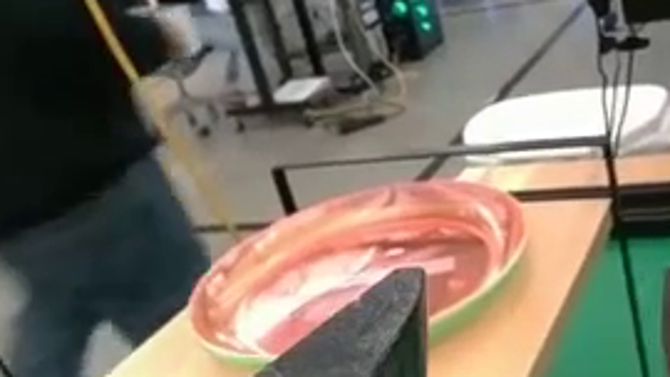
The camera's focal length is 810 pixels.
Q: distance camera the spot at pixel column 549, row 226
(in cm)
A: Depth: 38.4 cm.
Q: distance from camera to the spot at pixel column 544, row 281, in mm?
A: Around 339 mm.
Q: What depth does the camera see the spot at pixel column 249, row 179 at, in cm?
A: 366.2 cm or so.
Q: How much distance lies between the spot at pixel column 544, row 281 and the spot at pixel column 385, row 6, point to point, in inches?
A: roughly 177.2 in
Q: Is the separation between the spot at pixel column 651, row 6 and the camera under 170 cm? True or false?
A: true
